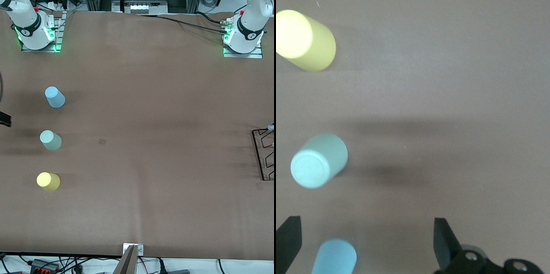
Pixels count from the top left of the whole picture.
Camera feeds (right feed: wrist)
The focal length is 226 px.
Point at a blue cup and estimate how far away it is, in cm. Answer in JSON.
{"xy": [333, 260], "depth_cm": 38.8}
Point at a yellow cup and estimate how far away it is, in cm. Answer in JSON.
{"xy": [302, 41], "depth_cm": 27.6}
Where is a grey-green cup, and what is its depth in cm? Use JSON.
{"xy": [318, 160], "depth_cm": 29.9}
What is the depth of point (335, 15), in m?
0.34
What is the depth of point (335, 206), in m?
0.41
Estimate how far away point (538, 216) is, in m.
0.40
